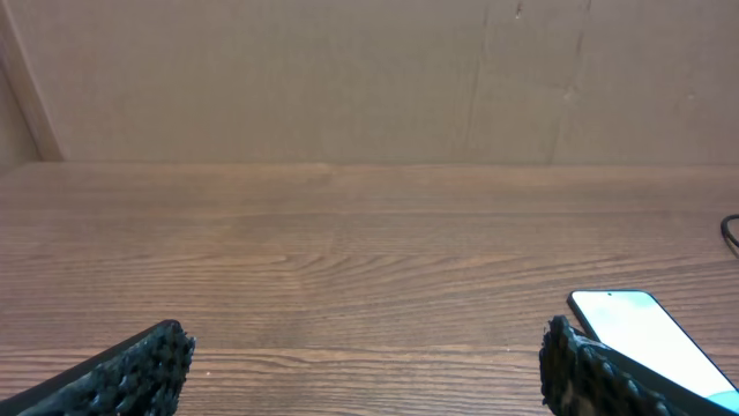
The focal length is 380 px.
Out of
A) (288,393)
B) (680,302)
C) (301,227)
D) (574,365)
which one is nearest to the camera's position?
(574,365)

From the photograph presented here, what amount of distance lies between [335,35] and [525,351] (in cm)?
47.2

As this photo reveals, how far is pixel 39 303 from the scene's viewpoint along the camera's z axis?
0.345 metres

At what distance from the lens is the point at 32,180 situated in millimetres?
565

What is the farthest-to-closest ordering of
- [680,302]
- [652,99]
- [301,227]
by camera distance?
[652,99], [301,227], [680,302]

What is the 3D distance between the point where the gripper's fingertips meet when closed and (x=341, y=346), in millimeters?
226

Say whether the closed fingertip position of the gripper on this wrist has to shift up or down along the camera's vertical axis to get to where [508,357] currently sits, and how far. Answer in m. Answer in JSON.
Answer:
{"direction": "down", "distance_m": 0.085}

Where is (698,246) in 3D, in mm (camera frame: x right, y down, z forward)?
(379, 44, 429)

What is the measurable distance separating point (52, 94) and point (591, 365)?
768 millimetres

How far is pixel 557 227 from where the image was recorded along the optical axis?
0.463 metres

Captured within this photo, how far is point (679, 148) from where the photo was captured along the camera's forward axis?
2.055 ft

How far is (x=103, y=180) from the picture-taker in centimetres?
56.6

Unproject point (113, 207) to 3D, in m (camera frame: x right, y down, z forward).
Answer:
(-0.344, -0.002, 0.497)

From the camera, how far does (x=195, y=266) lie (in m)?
0.393

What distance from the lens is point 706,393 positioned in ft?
0.855

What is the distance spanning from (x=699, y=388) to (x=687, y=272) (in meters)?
0.170

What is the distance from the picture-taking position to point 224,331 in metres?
0.319

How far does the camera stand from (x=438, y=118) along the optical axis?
0.599m

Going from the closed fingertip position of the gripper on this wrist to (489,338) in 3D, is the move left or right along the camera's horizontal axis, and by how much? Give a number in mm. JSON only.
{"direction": "right", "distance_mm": 101}

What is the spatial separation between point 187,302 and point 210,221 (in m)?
0.145

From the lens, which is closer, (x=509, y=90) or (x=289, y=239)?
(x=289, y=239)

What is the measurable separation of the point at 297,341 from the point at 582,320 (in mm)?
246

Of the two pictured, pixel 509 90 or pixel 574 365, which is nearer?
pixel 574 365

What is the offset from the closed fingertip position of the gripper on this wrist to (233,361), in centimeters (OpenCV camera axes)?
(-10.6, 8.6, 19.7)

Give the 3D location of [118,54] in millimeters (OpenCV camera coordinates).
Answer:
(-374, -228, 551)

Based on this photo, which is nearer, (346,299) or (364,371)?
(364,371)

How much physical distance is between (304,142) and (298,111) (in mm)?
52
